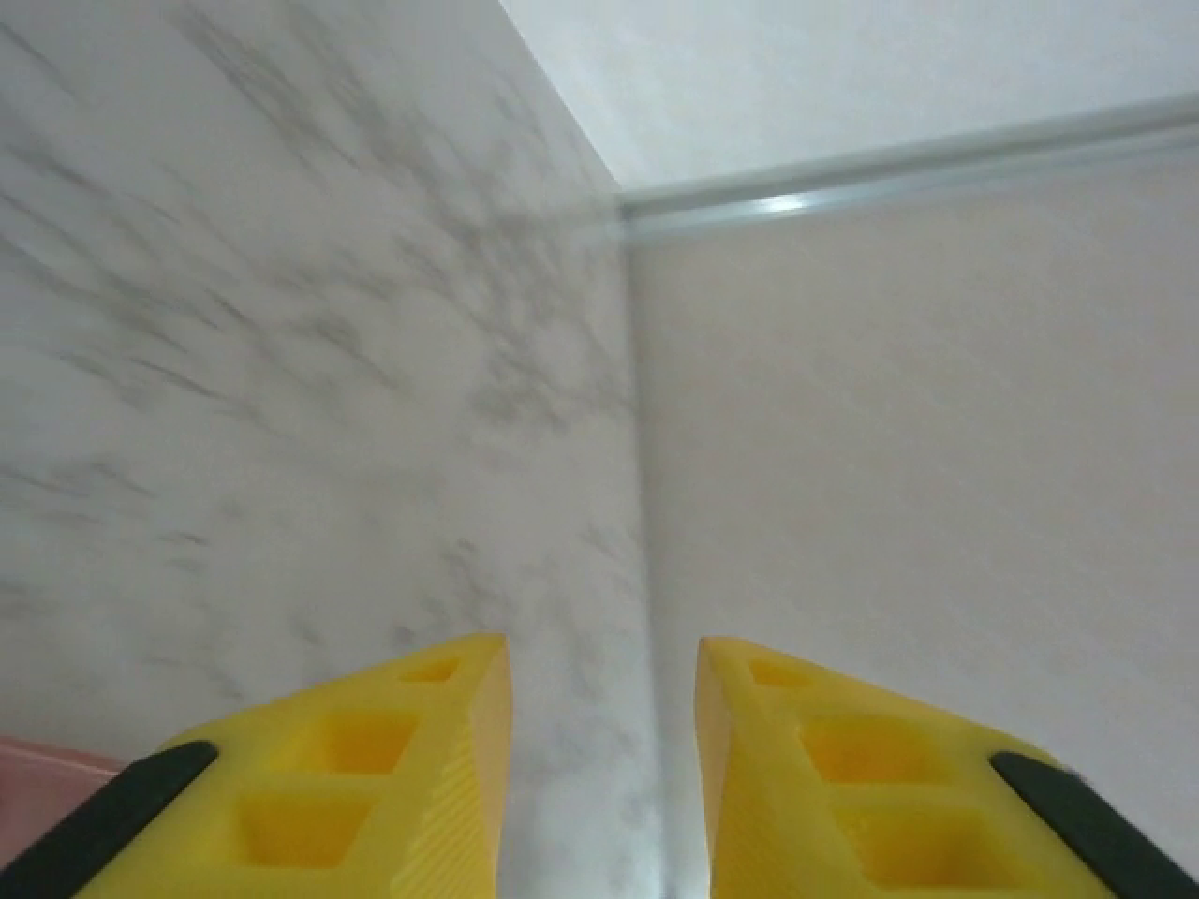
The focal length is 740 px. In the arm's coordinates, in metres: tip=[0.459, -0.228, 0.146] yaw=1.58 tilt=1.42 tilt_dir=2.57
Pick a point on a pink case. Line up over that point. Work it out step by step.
Pink case: pixel (38, 772)
Going straight down, the gripper lands: left of the image
Error right in the image ≈ 0.034 m
Error up in the image ≈ -0.011 m
Image right, in the arm's axes = (cos(yaw), sin(yaw)) = (cos(1.58), sin(1.58)) = (-0.009, 1.000)
Image up, in the arm's axes = (-sin(yaw), cos(yaw)) = (-1.000, -0.009)
Move = error right × image right + error up × image up = 0.034 × (-0.009, 1.000) + (-0.011) × (-1.000, -0.009) = (0.011, 0.034) m
Goal = tip + move = (0.459, -0.228) + (0.011, 0.034) = (0.470, -0.194) m
Length of the move = √(0.011² + 0.034²) = 0.036 m
Lined up before the move (within 0.02 m)? 0.036 ≥ 0.02, so no
